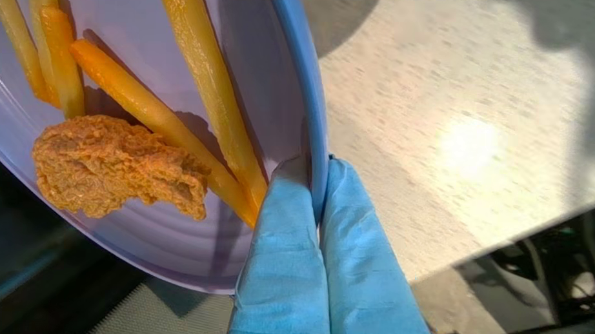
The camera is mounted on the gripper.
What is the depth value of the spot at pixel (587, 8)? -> Somewhere near 0.209 m.
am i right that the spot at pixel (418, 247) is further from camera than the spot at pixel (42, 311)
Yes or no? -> yes
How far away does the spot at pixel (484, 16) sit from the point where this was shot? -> 0.231 m.
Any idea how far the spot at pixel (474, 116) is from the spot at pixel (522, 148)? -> roughly 0.033 m
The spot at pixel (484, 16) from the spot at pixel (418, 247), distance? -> 0.174 m or so.
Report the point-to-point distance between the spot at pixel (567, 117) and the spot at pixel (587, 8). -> Roughly 0.056 m in a straight line.
